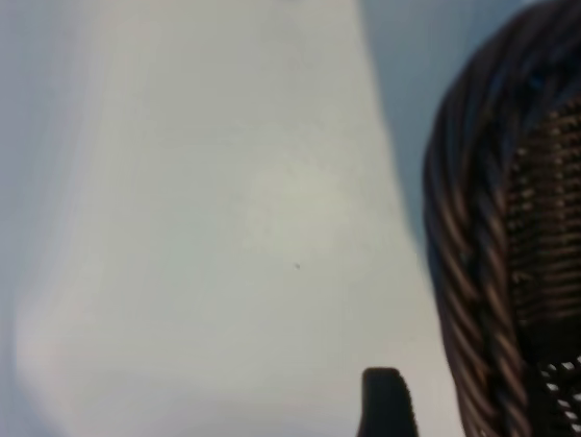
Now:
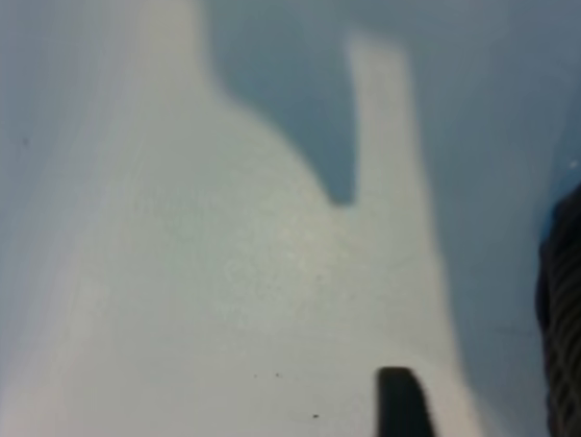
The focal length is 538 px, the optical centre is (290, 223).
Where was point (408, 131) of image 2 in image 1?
[360, 34]
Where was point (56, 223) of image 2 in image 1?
[97, 114]
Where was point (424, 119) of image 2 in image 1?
[371, 24]
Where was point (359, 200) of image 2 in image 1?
[326, 91]
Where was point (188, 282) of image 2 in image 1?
[198, 162]
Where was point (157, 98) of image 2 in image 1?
[173, 10]
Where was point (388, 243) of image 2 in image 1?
[350, 127]
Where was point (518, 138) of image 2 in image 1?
[442, 38]
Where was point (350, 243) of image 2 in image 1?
[320, 127]
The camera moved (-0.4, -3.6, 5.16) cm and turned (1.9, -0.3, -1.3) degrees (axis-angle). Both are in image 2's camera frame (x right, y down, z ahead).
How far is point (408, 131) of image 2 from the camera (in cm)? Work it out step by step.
Same point in image 1: (360, 34)
Lens distortion: small
With the camera's turn undone = (360, 34) rotated by (-1.9, 0.3, 1.3) degrees = (366, 55)
Parallax in y = 55 - 131 = -76 px
Pixels from centre = 55 - 223 = -168 px
Depth = (focal length * move down - pixels from centre * move ahead) / parallax = (538 * (-3.6) - (-168) * 5.16) / (-76) = (-1936.8 - (-866.88)) / (-76) = -1069.92 / (-76) = 14.1 cm
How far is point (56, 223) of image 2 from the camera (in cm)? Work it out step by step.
Same point in image 1: (97, 114)
Lens distortion: small
With the camera's turn undone = (97, 114) rotated by (-1.9, 0.3, 1.3) degrees = (104, 128)
Parallax in y = 128 - 223 = -95 px
Pixels from centre = 128 - 223 = -95 px
Depth = (focal length * move down - pixels from centre * move ahead) / parallax = (538 * (-3.6) - (-95) * 5.16) / (-95) = (-1936.8 - (-490.2)) / (-95) = -1446.6 / (-95) = 15.2 cm
